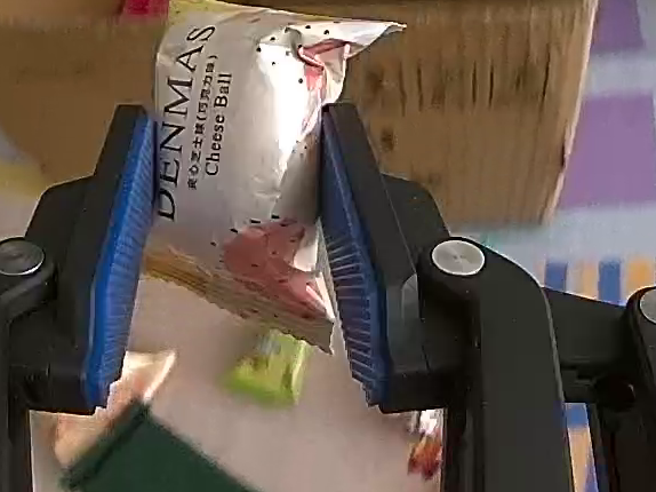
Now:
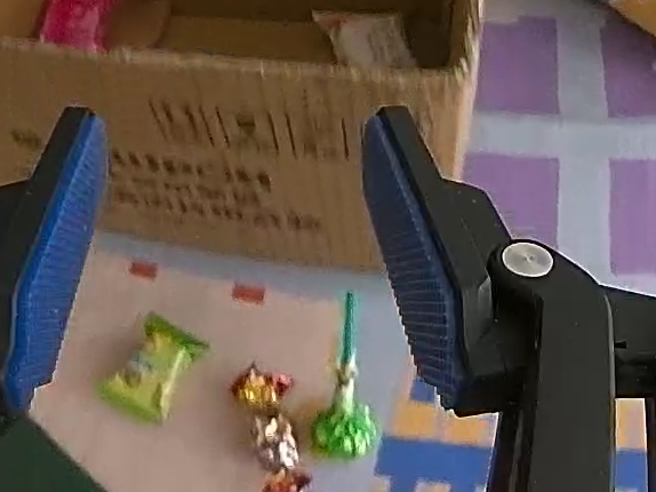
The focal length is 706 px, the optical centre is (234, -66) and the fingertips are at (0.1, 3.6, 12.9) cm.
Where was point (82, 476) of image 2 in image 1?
[218, 470]
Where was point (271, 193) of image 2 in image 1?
[392, 152]
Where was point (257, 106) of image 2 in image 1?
[389, 58]
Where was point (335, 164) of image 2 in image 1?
[462, 112]
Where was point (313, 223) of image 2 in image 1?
[434, 180]
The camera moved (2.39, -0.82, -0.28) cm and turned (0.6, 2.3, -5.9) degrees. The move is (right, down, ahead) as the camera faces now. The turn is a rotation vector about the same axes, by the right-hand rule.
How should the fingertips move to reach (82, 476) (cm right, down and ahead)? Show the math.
In image 1: (218, 470)
Lens distortion: too large to triangulate
Depth by eye ≈ 20.9 cm
Right of the camera ≈ -5.9 cm
Down from the camera ≈ 21.0 cm
Offset = (right, down, depth) - fingertips = (-5.9, 21.0, 20.9) - (0.1, 3.6, 12.9) = (-6.0, 17.4, 8.0) cm
Is that point where the fingertips would close? no
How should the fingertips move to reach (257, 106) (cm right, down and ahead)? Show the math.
In image 1: (389, 58)
Lens distortion: small
Without the rotation = (389, 58) rotated by (-0.6, -2.3, 5.9) degrees = (346, 78)
Parallax in x = 346 - 257 = 89 px
Pixels from centre = 346 - 234 = 112 px
Depth = (focal length × move right - pixels from centre × move ahead) / parallax = (706 × 2.39 - 112 × (-0.28)) / 89 = (1687.34 - (-31.36)) / 89 = 1718.7 / 89 = 19.3 cm
Right of the camera = (x - centre x) × depth / focal length = (257 - 234) × 19.3 / 706 = 0.6 cm
Down from the camera = (y - centre y) × depth / focal length = (106 - (-66)) × 19.3 / 706 = 4.7 cm
Offset = (right, down, depth) - fingertips = (0.6, 4.7, 19.3) - (0.1, 3.6, 12.9) = (0.5, 1.1, 6.4) cm
Is that point where the fingertips would close? no
